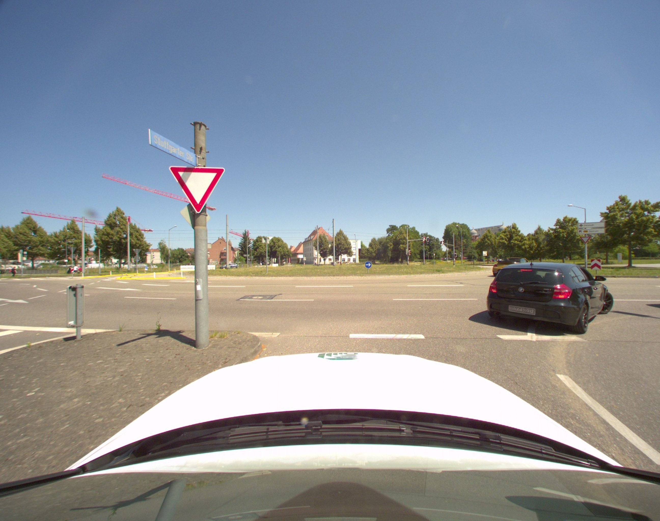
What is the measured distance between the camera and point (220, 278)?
64.9ft

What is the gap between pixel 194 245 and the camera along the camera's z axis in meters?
35.0

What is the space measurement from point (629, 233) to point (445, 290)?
1778 inches

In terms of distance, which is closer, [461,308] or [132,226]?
[461,308]

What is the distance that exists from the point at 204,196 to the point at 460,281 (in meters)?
14.2

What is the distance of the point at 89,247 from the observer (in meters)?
59.6

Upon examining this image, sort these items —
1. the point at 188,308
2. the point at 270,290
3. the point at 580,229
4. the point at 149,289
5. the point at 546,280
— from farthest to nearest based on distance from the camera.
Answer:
the point at 580,229 > the point at 149,289 > the point at 270,290 > the point at 188,308 > the point at 546,280

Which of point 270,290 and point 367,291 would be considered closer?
point 367,291

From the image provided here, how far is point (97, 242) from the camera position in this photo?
53463 millimetres

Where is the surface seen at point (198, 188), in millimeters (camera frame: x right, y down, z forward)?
(-2232, -1143, 4040)

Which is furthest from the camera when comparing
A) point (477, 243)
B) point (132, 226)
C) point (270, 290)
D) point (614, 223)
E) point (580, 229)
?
point (477, 243)

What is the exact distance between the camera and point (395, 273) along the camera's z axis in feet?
67.2

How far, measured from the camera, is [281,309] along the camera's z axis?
24.9 feet

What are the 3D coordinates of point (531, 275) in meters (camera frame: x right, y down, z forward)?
(4.50, 0.38, 5.65)

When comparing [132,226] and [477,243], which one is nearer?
[132,226]

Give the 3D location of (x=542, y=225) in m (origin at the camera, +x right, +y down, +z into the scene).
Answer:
(48.36, -7.73, 57.44)

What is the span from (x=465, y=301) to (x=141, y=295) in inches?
542

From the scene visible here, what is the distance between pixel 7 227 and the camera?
55.2 m

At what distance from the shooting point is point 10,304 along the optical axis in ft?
32.2

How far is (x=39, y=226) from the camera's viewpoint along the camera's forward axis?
58637mm

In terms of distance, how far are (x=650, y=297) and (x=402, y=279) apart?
10.1 metres

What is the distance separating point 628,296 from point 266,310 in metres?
12.9

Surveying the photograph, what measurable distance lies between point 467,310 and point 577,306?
2455 millimetres
